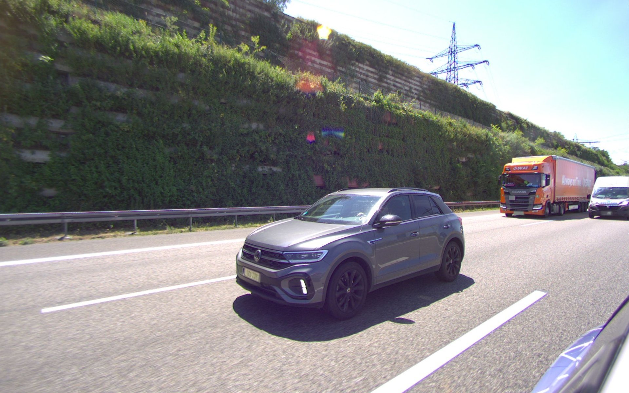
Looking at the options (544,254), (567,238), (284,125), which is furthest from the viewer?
(284,125)

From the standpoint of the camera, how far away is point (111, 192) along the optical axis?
13023 millimetres

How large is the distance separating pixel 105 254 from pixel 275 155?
1177 centimetres

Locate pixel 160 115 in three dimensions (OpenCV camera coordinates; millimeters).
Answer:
(-7023, -3507, 15233)

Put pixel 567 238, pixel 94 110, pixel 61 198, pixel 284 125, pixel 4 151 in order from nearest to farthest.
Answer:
pixel 567 238 < pixel 4 151 < pixel 61 198 < pixel 94 110 < pixel 284 125

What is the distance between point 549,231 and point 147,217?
49.5 feet

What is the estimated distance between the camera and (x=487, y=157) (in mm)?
38636

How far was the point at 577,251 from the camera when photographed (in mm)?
8398

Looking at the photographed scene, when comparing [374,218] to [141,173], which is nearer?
[374,218]

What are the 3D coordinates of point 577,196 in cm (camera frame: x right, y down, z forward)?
(2064, 28, 2512)

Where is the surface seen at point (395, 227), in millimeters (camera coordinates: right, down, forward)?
(1179, 457, 4487)

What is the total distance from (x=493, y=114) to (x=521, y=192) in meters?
41.0

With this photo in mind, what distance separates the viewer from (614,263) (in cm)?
690

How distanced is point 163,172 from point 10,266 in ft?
28.2

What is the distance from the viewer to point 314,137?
21316mm

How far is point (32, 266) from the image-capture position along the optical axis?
640 cm

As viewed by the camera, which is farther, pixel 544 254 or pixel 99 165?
pixel 99 165

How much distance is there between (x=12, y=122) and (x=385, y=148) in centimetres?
2252

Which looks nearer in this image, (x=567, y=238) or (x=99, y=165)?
(x=567, y=238)

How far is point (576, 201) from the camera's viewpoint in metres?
26.7

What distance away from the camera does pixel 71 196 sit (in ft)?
41.0

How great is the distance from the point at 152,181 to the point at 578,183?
96.0 feet

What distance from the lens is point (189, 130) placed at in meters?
15.8
